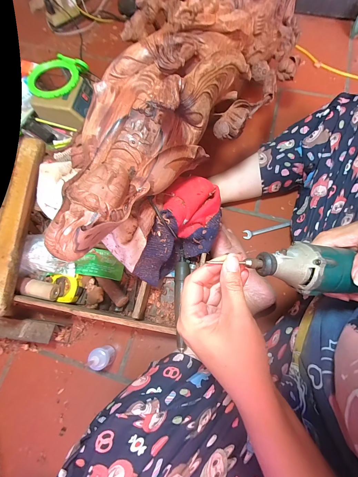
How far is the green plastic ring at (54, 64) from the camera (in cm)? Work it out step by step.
Opposite edges: (29, 92), (87, 64)
Actual size ~ 16.5 cm
Apparent size = sqrt((87 - 29)**2 + (92 - 64)**2) = 64 px
Focal length ~ 230 px
Depth = focal length * actual size / apparent size = 230 * 16.5 / 64 = 59.3 cm
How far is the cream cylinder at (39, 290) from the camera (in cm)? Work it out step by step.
Opposite edges: (19, 285), (59, 294)
Actual size ~ 7.3 cm
Apparent size = sqrt((59 - 19)**2 + (294 - 285)**2) = 41 px
Depth = focal length * actual size / apparent size = 230 * 7.3 / 41 = 41.0 cm
